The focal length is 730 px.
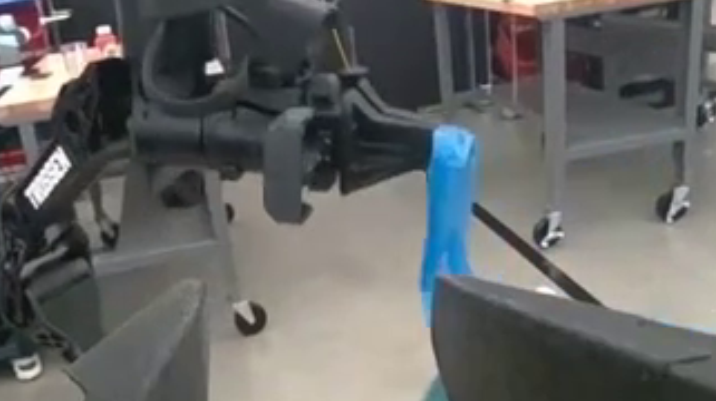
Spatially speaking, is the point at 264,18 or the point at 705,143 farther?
the point at 705,143

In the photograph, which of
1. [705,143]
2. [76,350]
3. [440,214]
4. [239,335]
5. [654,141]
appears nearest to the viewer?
[440,214]

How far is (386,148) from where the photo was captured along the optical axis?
41.6 cm

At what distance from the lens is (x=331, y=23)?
0.419 m

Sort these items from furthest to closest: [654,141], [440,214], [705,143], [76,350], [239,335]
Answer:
[705,143]
[654,141]
[239,335]
[76,350]
[440,214]

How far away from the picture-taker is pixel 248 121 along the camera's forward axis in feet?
1.380

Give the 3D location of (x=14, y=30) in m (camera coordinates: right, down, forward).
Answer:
(-1.612, -0.802, 3.163)

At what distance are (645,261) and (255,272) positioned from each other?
5.259 feet

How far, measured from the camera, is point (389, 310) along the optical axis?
2.810 metres

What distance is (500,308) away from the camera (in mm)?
87

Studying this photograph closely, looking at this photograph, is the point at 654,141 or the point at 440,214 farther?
the point at 654,141

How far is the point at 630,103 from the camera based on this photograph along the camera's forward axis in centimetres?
376.8

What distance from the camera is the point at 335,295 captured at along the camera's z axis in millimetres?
2966

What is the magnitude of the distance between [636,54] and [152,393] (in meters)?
3.968

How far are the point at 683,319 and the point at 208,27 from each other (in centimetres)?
261.4

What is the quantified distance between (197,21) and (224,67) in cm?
3.4

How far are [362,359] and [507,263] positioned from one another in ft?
3.075

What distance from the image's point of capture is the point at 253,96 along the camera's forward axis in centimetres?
42.3

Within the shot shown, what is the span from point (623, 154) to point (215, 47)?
13.397 feet

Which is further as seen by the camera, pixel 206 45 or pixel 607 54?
pixel 607 54

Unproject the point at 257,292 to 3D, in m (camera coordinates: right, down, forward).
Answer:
(-0.430, 0.387, 3.011)

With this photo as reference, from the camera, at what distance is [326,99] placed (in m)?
0.416

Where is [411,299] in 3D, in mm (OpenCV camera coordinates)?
(195, 386, 2896)
